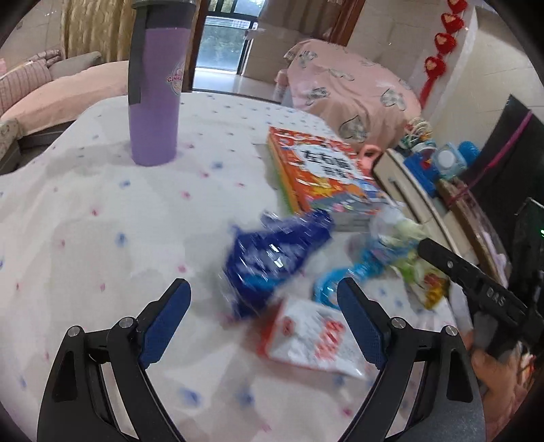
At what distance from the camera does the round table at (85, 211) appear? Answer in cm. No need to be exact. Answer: ~16 centimetres
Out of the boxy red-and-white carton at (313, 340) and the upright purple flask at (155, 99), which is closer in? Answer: The boxy red-and-white carton
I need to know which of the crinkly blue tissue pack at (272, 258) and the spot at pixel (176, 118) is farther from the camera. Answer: The spot at pixel (176, 118)
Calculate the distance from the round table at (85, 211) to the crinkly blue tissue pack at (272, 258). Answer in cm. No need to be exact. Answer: ~19 centimetres
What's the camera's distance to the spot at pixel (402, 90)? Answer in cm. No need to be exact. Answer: ~104 centimetres
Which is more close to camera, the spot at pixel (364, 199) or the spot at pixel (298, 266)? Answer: The spot at pixel (298, 266)
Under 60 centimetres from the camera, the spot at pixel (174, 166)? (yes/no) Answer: Yes
